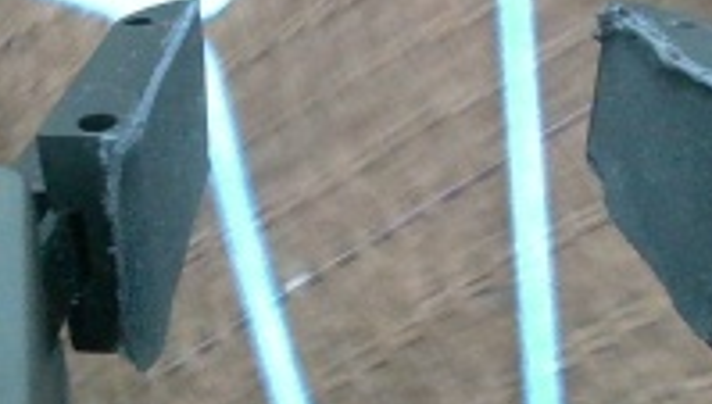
**Question:** How far from the camera would you say the surface at x=180, y=387 is, in millimetres?
**Answer:** 216 millimetres

**Question:** i need the depth for the surface at x=484, y=137
I need it in millimetres.
**Answer:** 228 millimetres

**Question:** Is it the case that the surface at x=30, y=33 is closer to the camera than the surface at x=237, y=262? (yes/no)
**Answer:** no

**Question:** Depth of the surface at x=366, y=252 from the viewer, in millimetres?
**Answer:** 221 millimetres

**Question:** What's the z-distance of the surface at x=395, y=269 from the camera, in millimetres?
**Answer:** 219 millimetres

**Question:** If I drew a straight line from the surface at x=237, y=262 to the surface at x=395, y=269, how long would it be, in millimetres?
**Answer:** 45 millimetres

